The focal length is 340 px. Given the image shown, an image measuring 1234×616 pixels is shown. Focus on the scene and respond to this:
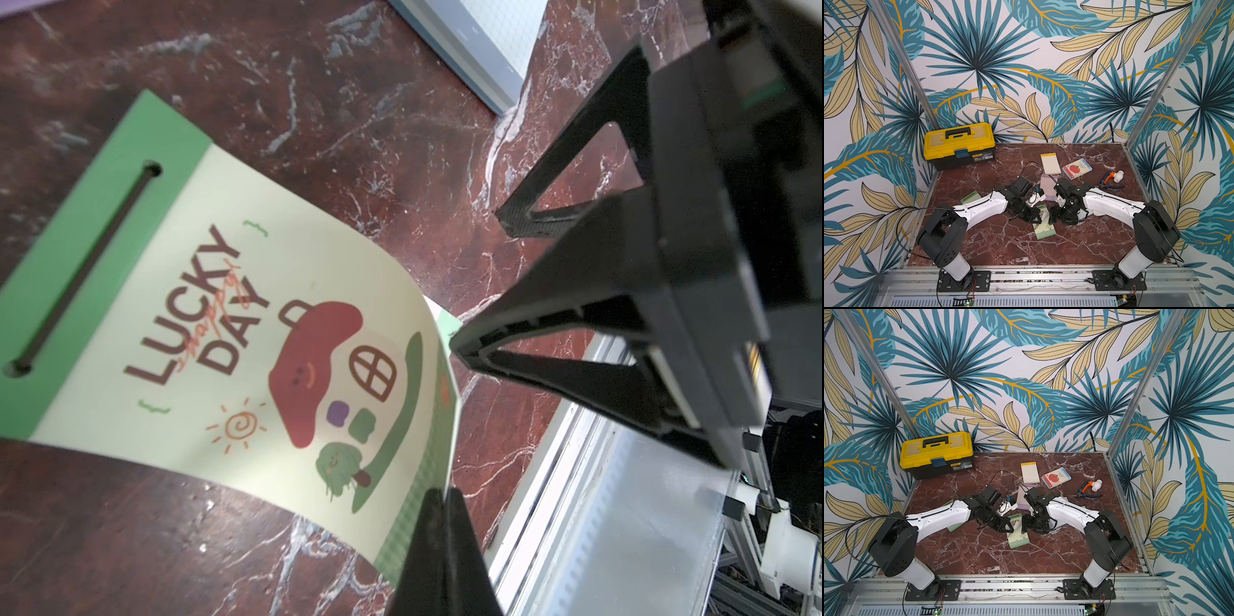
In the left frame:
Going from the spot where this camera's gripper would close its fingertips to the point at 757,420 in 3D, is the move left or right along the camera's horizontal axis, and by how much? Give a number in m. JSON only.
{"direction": "right", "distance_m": 0.057}

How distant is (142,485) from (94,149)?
0.102 m

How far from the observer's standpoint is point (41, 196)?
0.355 ft

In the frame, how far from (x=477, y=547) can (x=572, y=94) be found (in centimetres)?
27.8

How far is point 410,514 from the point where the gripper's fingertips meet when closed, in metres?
0.032

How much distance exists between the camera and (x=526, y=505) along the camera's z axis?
247 millimetres

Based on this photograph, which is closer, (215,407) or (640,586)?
(215,407)

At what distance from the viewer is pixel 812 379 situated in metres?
0.056

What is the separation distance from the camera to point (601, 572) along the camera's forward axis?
0.313m

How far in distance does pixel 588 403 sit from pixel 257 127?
14.7 cm

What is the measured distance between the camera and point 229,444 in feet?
0.400

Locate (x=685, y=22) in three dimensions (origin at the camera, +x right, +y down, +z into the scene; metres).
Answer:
(0.290, -0.284, 0.339)

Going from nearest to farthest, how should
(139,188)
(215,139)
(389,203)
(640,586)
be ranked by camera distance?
1. (139,188)
2. (215,139)
3. (389,203)
4. (640,586)

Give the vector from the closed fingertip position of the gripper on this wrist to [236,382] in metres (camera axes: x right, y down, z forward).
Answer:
(-0.067, -0.027, 0.027)

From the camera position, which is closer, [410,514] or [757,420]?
[757,420]

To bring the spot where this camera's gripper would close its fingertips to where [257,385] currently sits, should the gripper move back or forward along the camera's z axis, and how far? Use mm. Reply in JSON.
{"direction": "forward", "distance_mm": 30}

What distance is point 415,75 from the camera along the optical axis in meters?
0.170

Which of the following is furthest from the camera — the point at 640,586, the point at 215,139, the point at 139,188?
the point at 640,586

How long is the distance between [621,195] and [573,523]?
307 mm

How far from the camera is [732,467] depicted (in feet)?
0.245

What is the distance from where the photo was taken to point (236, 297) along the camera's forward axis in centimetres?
12.1

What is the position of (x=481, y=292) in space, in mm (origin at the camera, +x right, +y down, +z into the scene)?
(43, -9, 206)

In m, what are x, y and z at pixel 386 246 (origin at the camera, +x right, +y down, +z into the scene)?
(-0.011, -0.028, 0.169)

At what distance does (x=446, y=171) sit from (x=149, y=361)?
0.149 m

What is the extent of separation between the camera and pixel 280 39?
137 mm

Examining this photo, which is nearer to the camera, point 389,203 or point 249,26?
point 249,26
